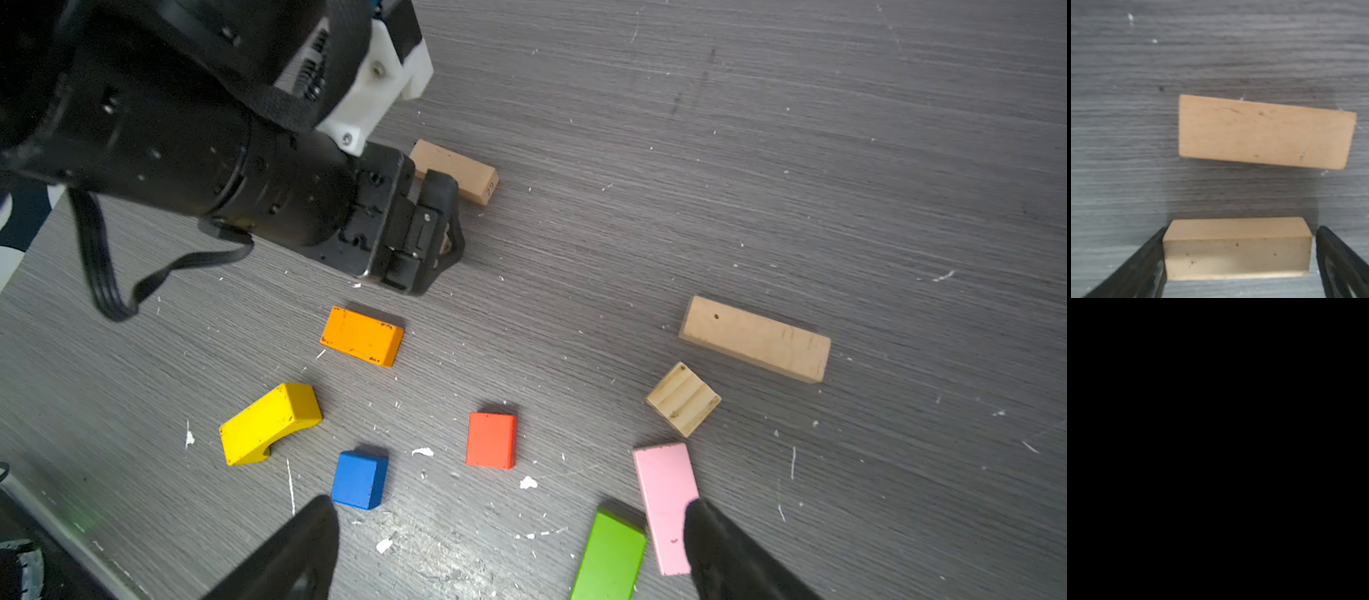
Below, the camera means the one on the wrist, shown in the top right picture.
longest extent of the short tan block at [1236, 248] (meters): 0.072
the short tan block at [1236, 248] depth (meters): 0.080
